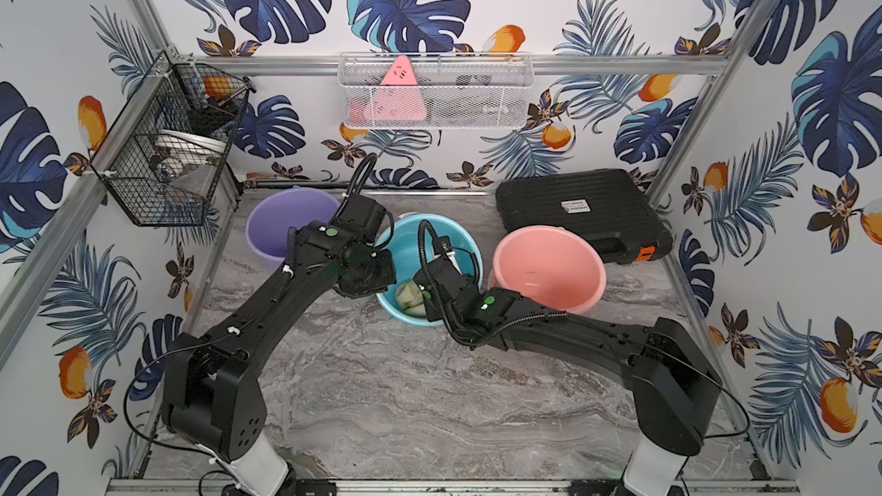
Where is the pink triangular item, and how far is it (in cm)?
(399, 99), 89.0 cm
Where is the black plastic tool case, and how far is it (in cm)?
(612, 208), 111.5 cm
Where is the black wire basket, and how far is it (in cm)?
(164, 161), 85.0 cm
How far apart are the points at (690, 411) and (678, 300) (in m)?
0.66
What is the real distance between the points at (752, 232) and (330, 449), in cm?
93.9
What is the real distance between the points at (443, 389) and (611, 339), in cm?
46.3
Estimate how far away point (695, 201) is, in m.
1.09
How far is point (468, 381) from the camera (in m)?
0.90
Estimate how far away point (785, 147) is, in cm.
81.5
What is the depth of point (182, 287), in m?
1.04
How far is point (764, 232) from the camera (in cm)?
86.1
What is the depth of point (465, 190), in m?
1.28
